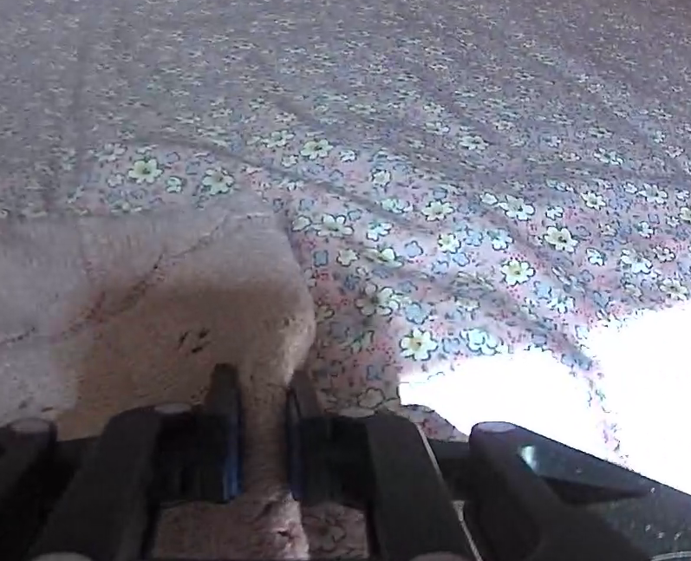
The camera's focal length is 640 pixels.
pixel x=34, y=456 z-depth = 7.7 cm
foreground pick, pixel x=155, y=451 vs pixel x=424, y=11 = pixel x=155, y=451
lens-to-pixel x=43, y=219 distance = 20.2 cm
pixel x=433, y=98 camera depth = 30.2 cm
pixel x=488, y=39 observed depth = 37.8 cm
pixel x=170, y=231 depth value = 19.7 cm
